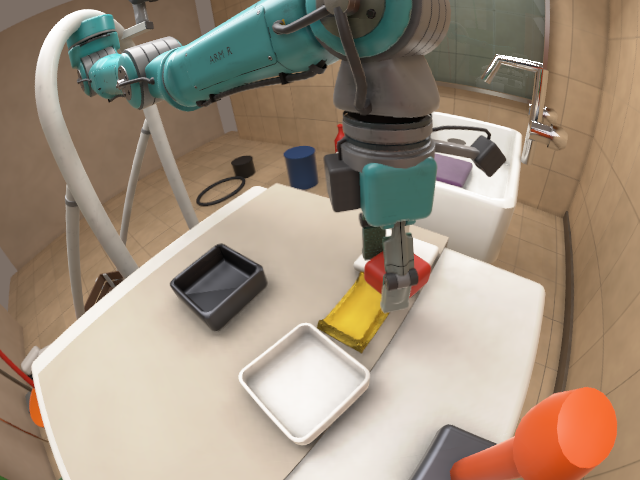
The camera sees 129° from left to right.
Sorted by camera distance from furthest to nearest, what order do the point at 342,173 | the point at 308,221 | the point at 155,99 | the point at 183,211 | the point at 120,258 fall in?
1. the point at 183,211
2. the point at 120,258
3. the point at 308,221
4. the point at 155,99
5. the point at 342,173

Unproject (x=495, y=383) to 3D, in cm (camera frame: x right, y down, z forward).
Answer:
(19.0, 15.5, 23.8)

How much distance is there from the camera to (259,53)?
0.582ft

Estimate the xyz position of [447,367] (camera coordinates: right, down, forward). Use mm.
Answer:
(139, 139, 266)

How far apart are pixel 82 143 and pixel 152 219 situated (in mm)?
1551

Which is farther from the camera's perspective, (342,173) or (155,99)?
(155,99)

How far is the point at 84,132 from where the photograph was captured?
2.344m

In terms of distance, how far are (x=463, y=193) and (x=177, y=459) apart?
0.732 metres

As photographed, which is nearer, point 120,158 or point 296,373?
point 296,373

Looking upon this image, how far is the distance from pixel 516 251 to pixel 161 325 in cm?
189.4

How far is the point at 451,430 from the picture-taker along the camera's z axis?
0.187 metres

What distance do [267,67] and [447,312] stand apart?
32.7 centimetres

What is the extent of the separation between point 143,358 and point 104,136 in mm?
3578

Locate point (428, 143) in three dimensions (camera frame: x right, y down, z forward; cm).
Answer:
(7.4, -6.6, 17.7)

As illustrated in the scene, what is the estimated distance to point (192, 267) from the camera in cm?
38.1

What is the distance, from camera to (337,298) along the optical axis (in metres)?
0.355

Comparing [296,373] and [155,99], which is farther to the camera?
[155,99]

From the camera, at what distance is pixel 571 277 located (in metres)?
1.185

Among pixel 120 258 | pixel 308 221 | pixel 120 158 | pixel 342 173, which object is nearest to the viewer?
pixel 342 173

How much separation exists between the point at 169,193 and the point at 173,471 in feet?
9.754

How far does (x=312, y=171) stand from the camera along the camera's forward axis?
2274 mm

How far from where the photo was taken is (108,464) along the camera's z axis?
7.27 inches

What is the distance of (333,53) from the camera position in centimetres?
14.5
